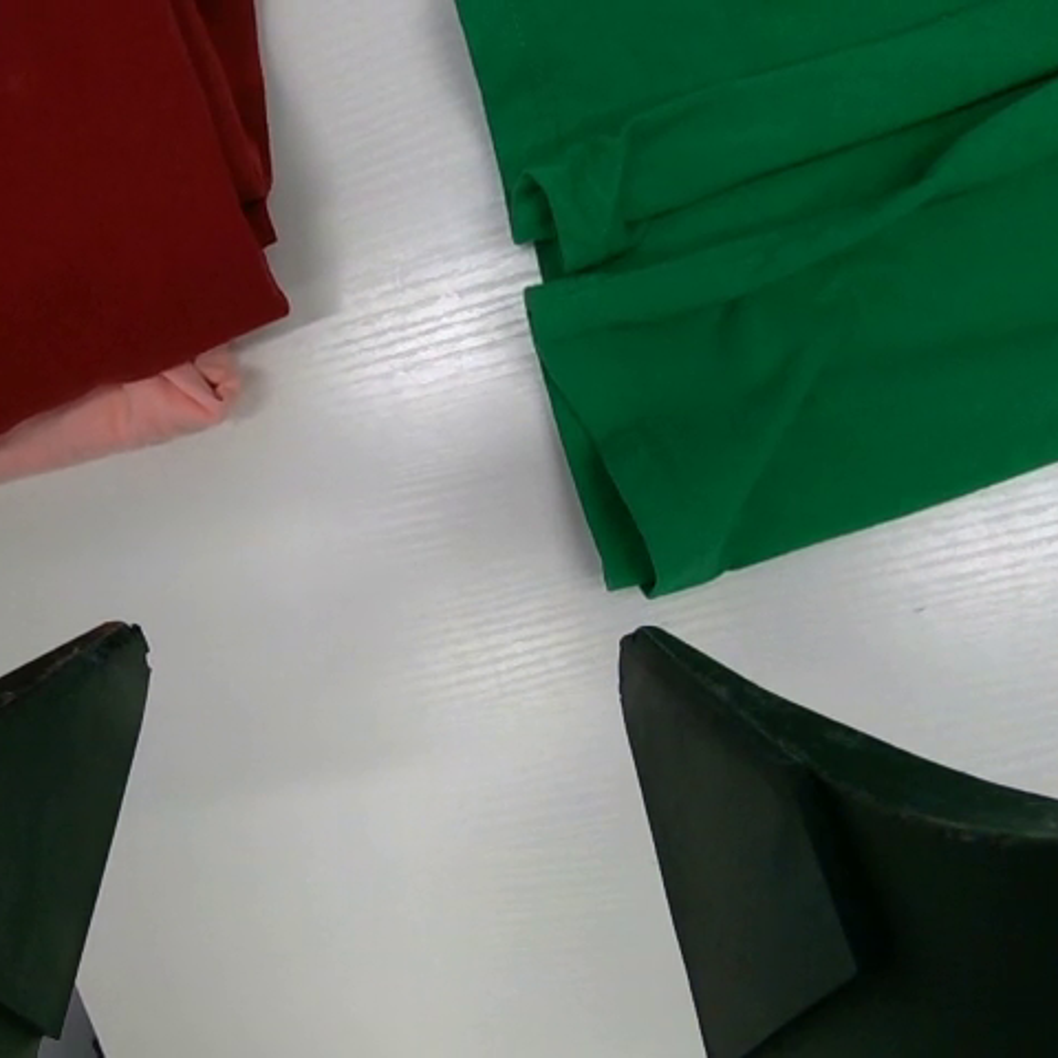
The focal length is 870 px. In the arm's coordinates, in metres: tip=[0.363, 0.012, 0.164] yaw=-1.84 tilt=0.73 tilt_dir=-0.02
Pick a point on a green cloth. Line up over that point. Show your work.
Green cloth: at (816, 221)
Going straight down, the gripper lands at: (491, 508)
Offset right in the picture ≈ 0.094 m
Offset up in the picture ≈ 0.086 m
Picture right, in the arm's axes = (cos(yaw), sin(yaw)) = (cos(-1.84), sin(-1.84)) = (-0.266, -0.964)
Picture up, in the arm's axes = (-sin(yaw), cos(yaw)) = (0.964, -0.266)
Move = offset right × picture right + offset up × picture up = 0.094 × (-0.266, -0.964) + 0.086 × (0.964, -0.266) = (0.058, -0.113) m
Target = tip + move = (0.363, 0.012) + (0.058, -0.113) = (0.421, -0.101) m
Length of the move = √(0.058² + (-0.113)²) = 0.127 m
Lined up before the move (within 0.02 m)? 0.127 ≥ 0.02, so no
